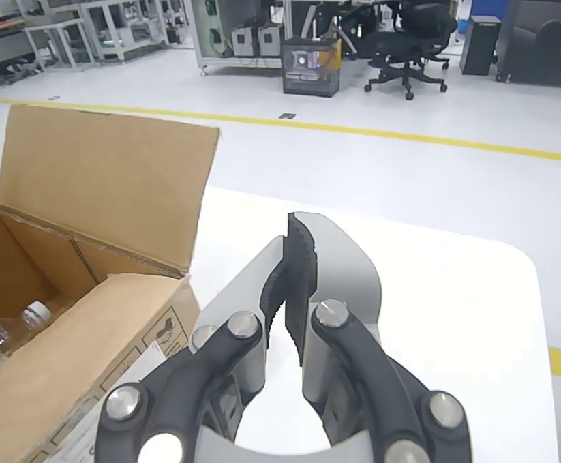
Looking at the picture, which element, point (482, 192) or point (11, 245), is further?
point (482, 192)

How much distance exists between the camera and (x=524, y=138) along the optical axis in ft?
6.609

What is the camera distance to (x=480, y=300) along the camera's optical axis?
1.337 feet

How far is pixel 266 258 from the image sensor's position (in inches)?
4.50

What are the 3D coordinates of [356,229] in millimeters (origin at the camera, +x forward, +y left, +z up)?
(536, -124, 1)

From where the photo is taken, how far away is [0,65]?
4.010 m

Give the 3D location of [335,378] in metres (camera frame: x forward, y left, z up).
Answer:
(0.081, -0.014, -0.038)

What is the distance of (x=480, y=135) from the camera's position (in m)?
2.087

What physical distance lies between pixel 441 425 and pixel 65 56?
17.912 ft

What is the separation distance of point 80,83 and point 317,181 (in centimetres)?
329.5

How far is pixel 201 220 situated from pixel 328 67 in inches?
99.55

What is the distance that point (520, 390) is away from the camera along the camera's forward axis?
31.7 cm

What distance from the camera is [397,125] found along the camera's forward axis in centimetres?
226.5

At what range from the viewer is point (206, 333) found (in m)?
0.088

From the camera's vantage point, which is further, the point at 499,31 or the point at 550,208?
the point at 499,31

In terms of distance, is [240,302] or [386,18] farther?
[386,18]

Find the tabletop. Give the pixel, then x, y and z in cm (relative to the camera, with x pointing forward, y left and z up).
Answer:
[469,334], at (37.3, -22.5, -12.4)

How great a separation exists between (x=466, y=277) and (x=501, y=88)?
3.129 m
